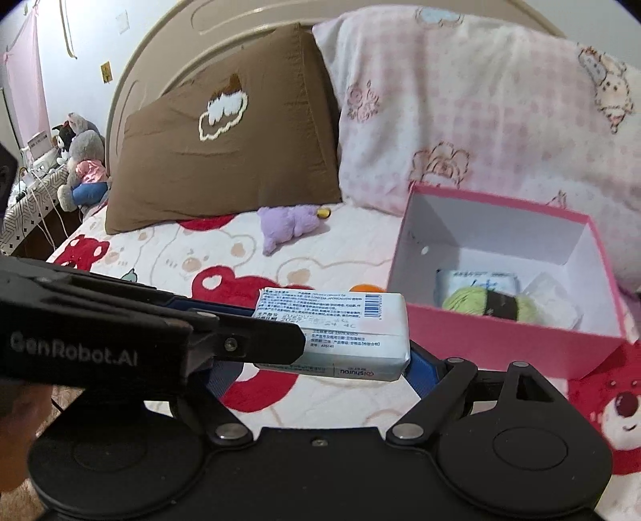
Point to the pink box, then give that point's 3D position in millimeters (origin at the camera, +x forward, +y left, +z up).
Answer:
(501, 341), at (252, -180, -63)

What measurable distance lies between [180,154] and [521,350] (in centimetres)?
68.2

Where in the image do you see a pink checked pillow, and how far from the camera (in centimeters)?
(481, 112), 34.1 centimeters

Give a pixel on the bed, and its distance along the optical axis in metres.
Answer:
[361, 249], 0.464 metres

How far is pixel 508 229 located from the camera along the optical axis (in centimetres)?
36.6

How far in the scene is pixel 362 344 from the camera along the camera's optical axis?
4.58 inches

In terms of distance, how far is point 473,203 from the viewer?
1.188 feet

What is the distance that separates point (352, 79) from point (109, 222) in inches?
26.56

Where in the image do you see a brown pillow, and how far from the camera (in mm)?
(224, 152), 520 mm

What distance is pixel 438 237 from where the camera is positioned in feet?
1.42

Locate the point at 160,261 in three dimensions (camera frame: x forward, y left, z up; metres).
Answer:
(0.541, 0.319, 0.031)

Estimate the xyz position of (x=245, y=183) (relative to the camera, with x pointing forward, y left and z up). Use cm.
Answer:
(53.8, 14.0, 17.8)

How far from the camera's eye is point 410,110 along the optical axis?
0.39m

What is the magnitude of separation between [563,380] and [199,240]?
64.1 centimetres

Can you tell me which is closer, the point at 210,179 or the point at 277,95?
the point at 277,95

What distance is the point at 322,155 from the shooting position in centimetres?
50.2

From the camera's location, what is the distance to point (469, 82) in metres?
0.33

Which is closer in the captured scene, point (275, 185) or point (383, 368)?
point (383, 368)

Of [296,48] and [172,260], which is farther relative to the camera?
[172,260]

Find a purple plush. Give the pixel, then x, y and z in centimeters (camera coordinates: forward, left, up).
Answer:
[289,225], at (49.0, 5.0, 8.6)

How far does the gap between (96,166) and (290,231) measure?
3.416ft

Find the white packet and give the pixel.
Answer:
[341, 337]

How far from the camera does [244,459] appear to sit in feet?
0.16
